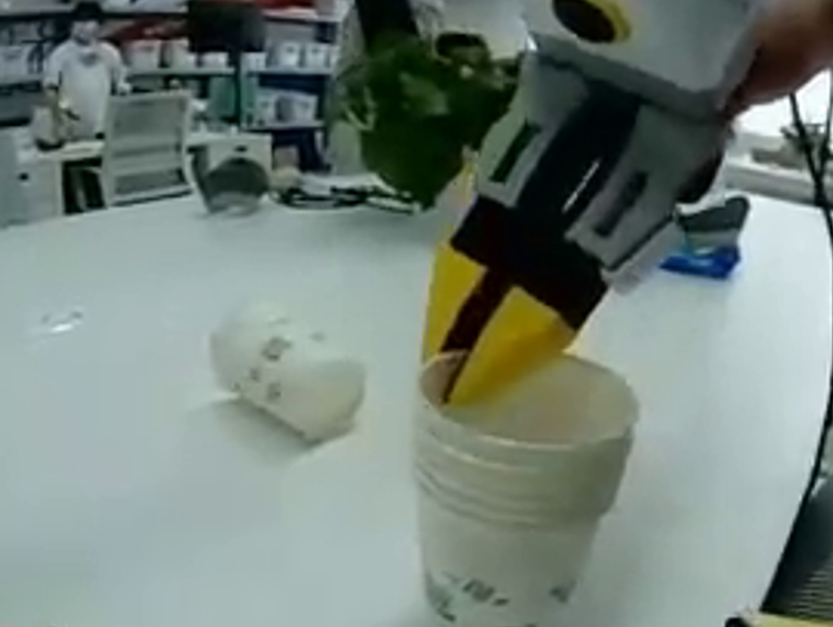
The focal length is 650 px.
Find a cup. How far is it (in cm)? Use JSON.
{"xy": [519, 471], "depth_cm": 18.0}
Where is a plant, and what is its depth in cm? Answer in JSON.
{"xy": [424, 100], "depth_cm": 82.4}
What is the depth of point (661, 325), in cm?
61.0
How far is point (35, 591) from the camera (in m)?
0.248
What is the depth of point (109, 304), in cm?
62.9
